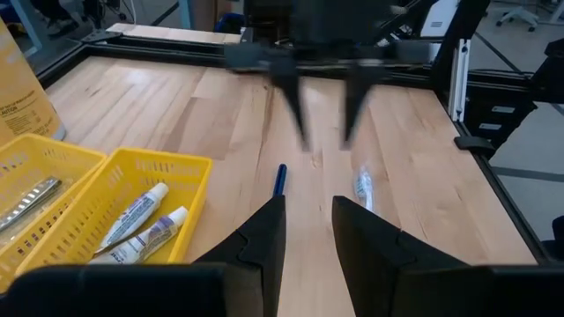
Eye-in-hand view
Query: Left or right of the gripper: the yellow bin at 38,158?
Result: Confirmed: left.
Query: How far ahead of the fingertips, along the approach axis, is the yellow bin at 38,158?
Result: About 22 centimetres, forward only.
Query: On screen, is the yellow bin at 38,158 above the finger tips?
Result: Yes.
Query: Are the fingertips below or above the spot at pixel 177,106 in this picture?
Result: The fingertips appear below the spot at pixel 177,106 in the picture.
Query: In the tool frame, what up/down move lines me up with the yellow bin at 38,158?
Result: Shift 5 centimetres down.
